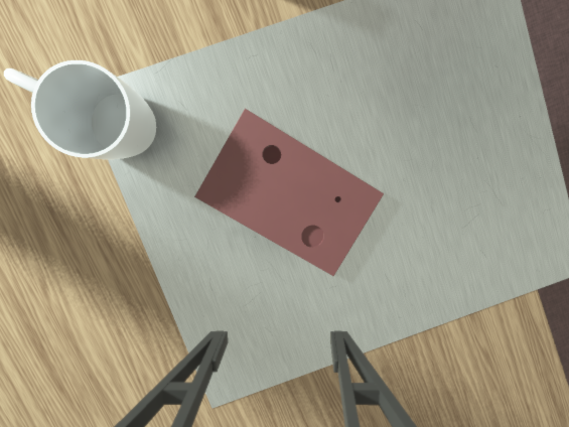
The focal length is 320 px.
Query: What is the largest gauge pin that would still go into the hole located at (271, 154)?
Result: 0.7 inches
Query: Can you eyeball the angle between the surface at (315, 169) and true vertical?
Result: 90°
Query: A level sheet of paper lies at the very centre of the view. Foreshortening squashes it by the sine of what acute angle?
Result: 85°
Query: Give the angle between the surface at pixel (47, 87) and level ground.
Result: 90°
